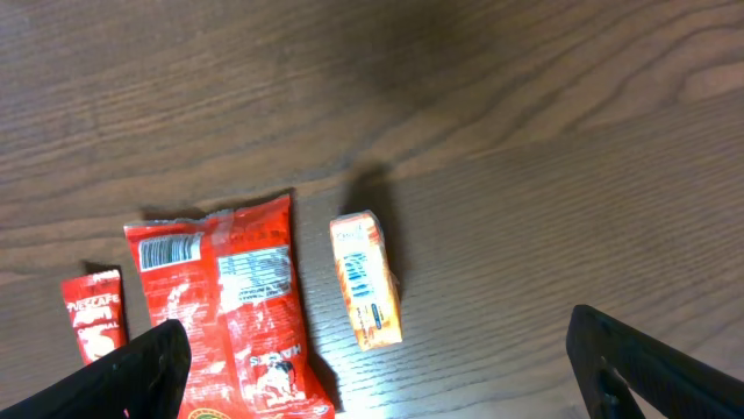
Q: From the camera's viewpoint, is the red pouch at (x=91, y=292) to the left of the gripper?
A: Yep
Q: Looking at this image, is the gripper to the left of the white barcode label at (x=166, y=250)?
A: Nope
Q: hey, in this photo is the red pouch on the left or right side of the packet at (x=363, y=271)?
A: left
